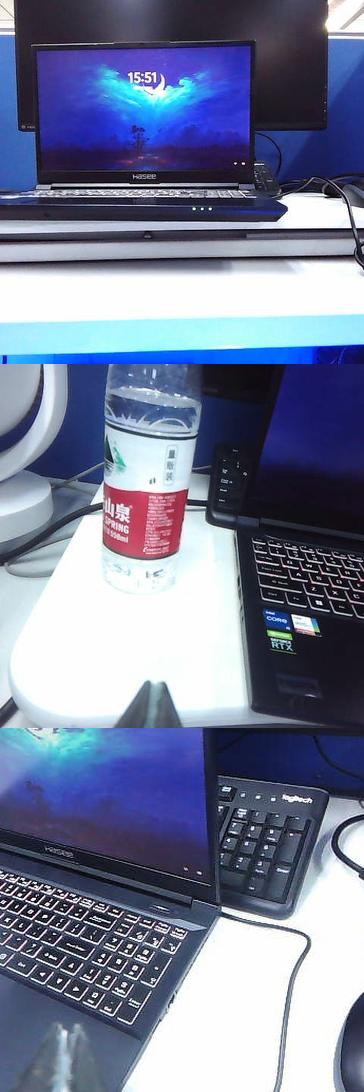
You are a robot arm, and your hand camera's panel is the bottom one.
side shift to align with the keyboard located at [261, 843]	Right: 15.3 cm.
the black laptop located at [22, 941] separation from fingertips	36.0 cm.
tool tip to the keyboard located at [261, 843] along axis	35.7 cm.
